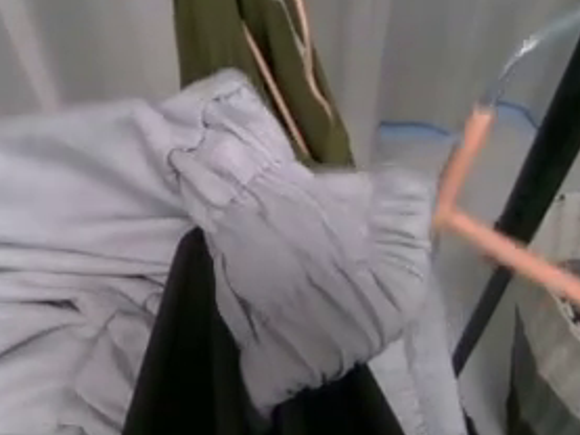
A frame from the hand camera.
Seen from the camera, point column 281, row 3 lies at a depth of 0.461 m.
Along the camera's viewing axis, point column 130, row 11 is 1.171 m out.
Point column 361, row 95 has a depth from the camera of 1.427 m.
